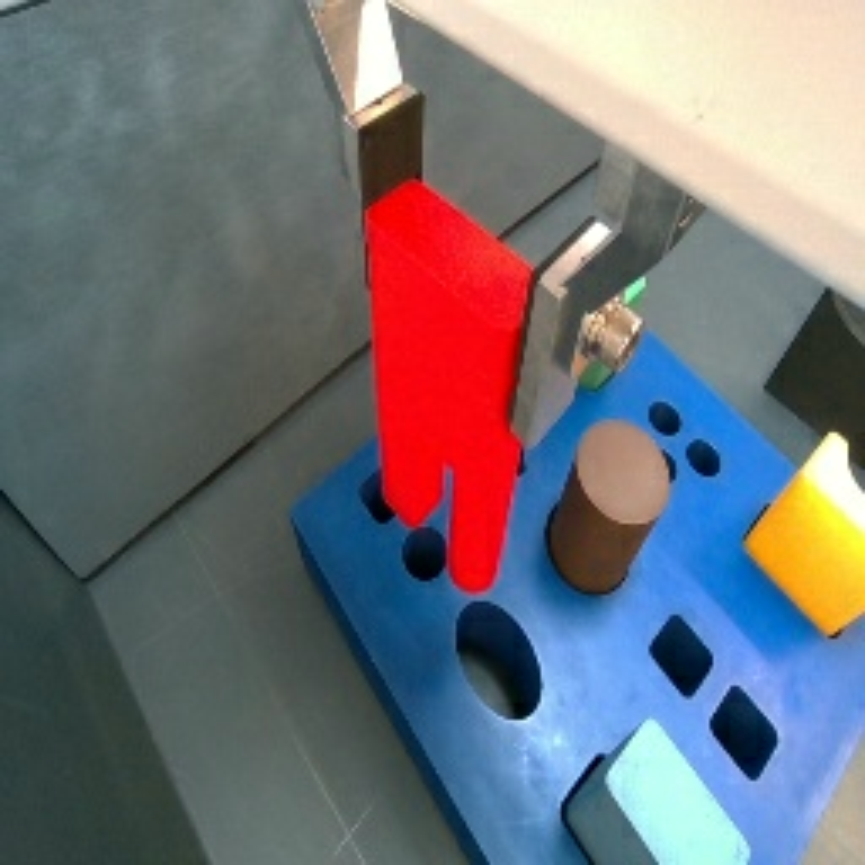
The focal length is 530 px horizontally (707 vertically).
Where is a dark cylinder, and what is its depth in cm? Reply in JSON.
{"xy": [616, 488], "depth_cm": 22.2}
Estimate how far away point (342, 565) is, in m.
0.26
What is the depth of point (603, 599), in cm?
25.3
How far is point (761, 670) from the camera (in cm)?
24.0
